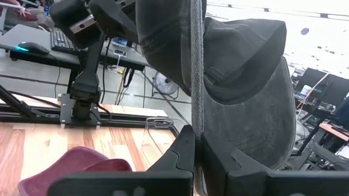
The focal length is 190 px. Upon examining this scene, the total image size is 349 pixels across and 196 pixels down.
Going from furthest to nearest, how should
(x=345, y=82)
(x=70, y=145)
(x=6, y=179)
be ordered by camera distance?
(x=345, y=82) → (x=70, y=145) → (x=6, y=179)

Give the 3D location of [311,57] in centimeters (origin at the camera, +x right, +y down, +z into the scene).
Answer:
(275.6, -81.7, 370.2)

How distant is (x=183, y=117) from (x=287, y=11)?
3054 millimetres

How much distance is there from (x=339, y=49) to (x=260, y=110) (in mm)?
4385

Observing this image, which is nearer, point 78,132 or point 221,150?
point 221,150

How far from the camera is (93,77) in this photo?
0.603 meters

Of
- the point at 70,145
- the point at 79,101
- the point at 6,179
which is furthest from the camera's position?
the point at 79,101

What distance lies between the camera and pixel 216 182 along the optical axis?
7.0cm

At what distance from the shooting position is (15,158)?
1.474ft

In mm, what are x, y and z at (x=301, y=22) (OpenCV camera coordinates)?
(2519, -1506, 3655)

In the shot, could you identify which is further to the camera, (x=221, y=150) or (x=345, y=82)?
(x=345, y=82)

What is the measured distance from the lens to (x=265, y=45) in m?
0.143

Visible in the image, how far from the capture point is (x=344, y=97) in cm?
269.3

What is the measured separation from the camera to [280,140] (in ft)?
0.484

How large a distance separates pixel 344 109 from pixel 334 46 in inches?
54.02

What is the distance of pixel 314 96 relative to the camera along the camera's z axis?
2.928 meters

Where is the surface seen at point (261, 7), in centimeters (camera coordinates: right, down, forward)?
(191.0, -198.3, 407.7)

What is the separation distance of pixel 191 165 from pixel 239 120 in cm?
9.6

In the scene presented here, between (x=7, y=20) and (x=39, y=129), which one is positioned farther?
(x=7, y=20)

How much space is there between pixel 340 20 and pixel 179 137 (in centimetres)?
451.8

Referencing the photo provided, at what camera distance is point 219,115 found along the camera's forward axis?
0.463 feet

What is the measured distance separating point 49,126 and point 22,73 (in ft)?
8.721

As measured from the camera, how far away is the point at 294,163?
2.867 metres
